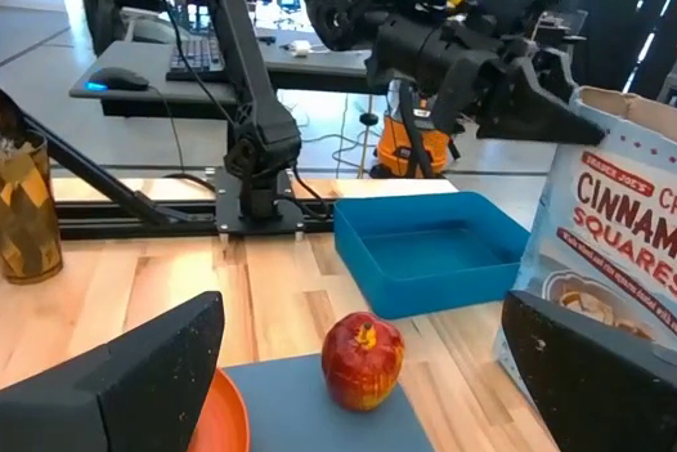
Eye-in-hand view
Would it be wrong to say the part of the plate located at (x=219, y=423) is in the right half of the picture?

Yes

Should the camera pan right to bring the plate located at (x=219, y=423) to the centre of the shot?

No

